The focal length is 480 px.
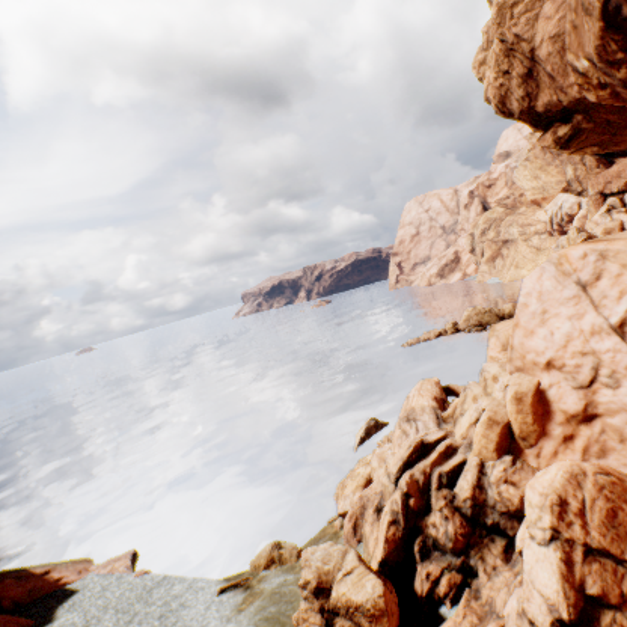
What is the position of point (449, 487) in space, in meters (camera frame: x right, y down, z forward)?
(5.02, 6.16, 17.91)

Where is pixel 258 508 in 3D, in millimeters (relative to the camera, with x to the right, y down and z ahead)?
(-3005, 11276, 30917)

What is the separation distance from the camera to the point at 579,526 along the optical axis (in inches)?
431

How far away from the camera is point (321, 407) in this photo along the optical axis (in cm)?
4725

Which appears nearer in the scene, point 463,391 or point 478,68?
point 463,391

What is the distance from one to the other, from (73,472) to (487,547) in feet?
153

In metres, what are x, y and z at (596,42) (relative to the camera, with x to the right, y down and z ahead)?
(7.41, -7.08, 11.09)

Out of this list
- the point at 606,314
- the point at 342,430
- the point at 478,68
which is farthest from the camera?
the point at 478,68

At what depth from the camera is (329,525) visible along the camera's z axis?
85.7 feet

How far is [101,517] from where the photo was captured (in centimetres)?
3796

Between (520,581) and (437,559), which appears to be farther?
(437,559)

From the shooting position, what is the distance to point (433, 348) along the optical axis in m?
56.3

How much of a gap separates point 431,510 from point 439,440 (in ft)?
8.48

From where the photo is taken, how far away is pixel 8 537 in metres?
40.3

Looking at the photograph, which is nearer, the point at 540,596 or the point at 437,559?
the point at 540,596

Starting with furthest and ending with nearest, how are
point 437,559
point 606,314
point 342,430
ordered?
point 342,430, point 437,559, point 606,314

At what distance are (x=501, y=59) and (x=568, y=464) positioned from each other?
4231cm

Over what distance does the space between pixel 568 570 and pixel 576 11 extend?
14.7 metres

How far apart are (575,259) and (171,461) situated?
3950 cm

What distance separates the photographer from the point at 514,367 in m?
17.5

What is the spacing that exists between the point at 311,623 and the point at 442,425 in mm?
8806

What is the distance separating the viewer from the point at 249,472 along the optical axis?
37070 millimetres

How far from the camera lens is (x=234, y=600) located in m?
21.9
